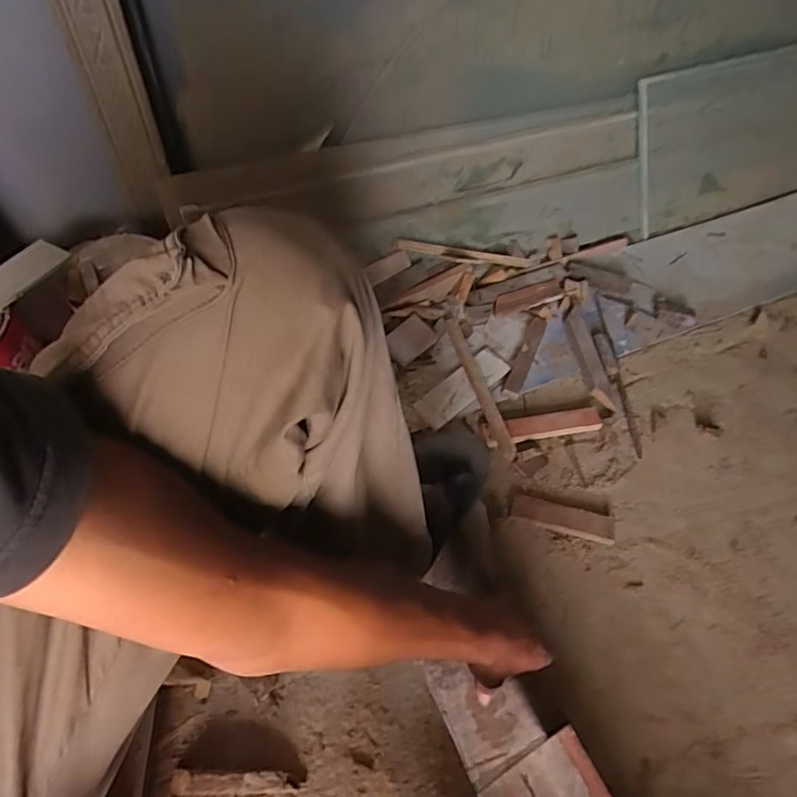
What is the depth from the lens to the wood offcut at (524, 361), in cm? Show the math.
Opposite edges: (540, 316), (508, 398)
Real span parallel to the image plane ≈ 14.9 cm
Span in pixels = √((540 - 508)² + (398 - 316)²) = 88 px
Focal length ≈ 540 px
Depth = focal length · real span / span in pixels = 540 · 14.9 / 88 = 91.4 cm
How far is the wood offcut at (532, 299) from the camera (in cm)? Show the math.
Opposite edges: (493, 309), (562, 287)
Real span parallel to the image plane ≈ 13.1 cm
Span in pixels = √((562 - 493)² + (309 - 287)²) = 72 px
Depth = focal length · real span / span in pixels = 540 · 13.1 / 72 = 98.2 cm
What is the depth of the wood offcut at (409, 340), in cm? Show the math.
Opposite edges: (392, 359), (430, 327)
Real span parallel to the image plane ≈ 8.3 cm
Span in pixels = √((430 - 392)² + (359 - 327)²) = 50 px
Depth = focal length · real span / span in pixels = 540 · 8.3 / 50 = 89.6 cm
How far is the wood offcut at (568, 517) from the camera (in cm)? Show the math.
Opposite edges: (510, 505), (614, 532)
Real span parallel to the image plane ≈ 15.6 cm
Span in pixels = √((614 - 510)² + (532 - 505)²) = 107 px
Depth = focal length · real span / span in pixels = 540 · 15.6 / 107 = 78.7 cm
